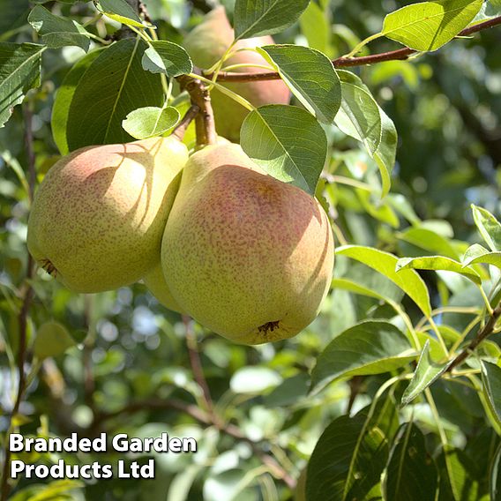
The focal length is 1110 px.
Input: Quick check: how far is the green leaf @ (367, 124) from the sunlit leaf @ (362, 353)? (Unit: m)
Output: About 0.125 m.
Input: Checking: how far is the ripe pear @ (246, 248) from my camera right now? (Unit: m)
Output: About 0.465 m.
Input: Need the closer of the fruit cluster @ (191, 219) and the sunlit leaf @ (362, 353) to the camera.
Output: The fruit cluster.
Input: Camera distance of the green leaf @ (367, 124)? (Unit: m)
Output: About 0.499 m.
